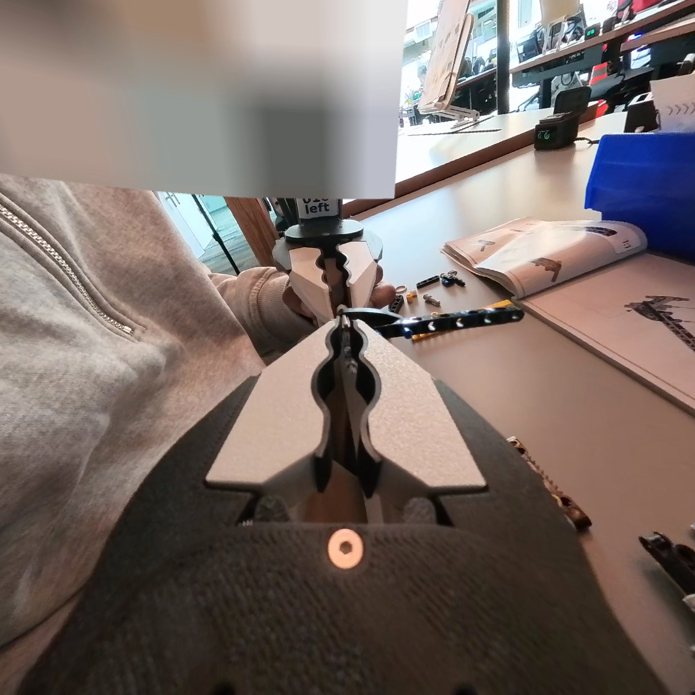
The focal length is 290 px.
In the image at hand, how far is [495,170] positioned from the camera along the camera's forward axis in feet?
2.164

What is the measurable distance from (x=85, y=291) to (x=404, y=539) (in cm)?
24.2

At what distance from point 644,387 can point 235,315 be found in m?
0.368

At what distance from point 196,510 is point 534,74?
11.173 ft

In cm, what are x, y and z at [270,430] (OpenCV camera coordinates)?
(-2.0, 2.2, 7.6)

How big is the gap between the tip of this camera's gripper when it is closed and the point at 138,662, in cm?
13.0

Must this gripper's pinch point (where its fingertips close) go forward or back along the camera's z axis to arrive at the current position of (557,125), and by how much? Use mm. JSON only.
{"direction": "forward", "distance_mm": 444}

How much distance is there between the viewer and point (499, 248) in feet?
1.243

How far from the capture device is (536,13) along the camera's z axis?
3.967 metres

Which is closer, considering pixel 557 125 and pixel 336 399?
pixel 336 399

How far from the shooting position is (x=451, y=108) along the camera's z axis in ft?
3.522

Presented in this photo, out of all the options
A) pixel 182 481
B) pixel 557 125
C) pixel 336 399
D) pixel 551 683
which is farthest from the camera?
pixel 557 125

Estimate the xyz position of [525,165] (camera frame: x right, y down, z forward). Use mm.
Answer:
(375, -382, 614)

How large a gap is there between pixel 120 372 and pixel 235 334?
0.138 meters

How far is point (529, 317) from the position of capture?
27.5 cm

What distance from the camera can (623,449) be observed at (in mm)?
168

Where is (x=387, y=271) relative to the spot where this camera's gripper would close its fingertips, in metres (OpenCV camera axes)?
(0.061, -0.103, 0.297)

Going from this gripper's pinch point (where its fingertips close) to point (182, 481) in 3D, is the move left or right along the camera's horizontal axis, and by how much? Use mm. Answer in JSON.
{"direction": "left", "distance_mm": 36}

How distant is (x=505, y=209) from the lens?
1.558 ft

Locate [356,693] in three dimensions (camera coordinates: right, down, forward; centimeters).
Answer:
(0.1, 4.3, 3.7)

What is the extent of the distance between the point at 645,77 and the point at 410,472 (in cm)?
334.0

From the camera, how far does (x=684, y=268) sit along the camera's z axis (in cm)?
25.2

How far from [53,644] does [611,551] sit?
20.0 cm

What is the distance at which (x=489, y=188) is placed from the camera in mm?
582

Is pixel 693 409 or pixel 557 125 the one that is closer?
pixel 693 409

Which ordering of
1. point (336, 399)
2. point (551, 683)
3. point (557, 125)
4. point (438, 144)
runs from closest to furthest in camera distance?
1. point (551, 683)
2. point (336, 399)
3. point (557, 125)
4. point (438, 144)
